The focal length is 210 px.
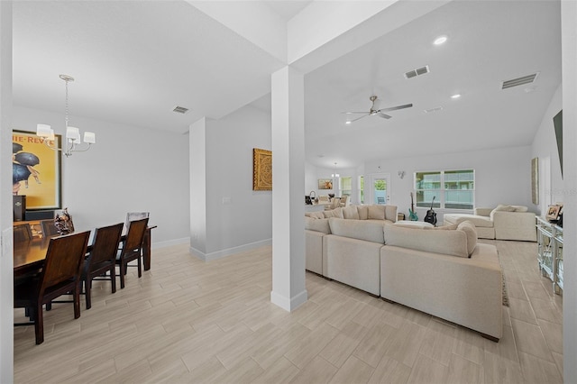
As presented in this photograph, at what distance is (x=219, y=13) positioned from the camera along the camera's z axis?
174 centimetres

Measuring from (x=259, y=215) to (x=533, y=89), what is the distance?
5.79 meters

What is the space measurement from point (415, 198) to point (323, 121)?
16.8 ft

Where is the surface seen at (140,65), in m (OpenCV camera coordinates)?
(-1.61, -1.37, 2.31)

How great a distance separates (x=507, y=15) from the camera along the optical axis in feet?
6.97

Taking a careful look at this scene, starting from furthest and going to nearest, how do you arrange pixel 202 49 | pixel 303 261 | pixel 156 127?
pixel 156 127
pixel 303 261
pixel 202 49

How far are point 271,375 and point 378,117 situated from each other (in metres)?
5.69

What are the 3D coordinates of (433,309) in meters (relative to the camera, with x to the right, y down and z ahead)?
(1.41, 1.15, 2.08)

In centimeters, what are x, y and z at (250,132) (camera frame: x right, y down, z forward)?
(-85, -132, 476)

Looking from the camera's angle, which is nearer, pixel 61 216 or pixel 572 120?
pixel 572 120

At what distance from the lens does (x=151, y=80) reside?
263 cm

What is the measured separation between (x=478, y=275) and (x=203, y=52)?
129 inches

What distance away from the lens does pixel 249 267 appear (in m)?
3.59

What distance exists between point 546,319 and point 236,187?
14.9 ft

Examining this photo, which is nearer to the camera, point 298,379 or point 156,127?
point 298,379

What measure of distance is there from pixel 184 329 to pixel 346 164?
32.4 feet

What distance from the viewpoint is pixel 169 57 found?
2.18m

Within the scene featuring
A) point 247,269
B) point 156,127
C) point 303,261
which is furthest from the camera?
point 156,127

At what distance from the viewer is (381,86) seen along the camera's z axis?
12.1 feet

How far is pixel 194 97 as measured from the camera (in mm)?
3162

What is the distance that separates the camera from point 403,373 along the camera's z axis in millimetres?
1488

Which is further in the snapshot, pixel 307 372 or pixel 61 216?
pixel 61 216

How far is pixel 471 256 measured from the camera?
2.09 m
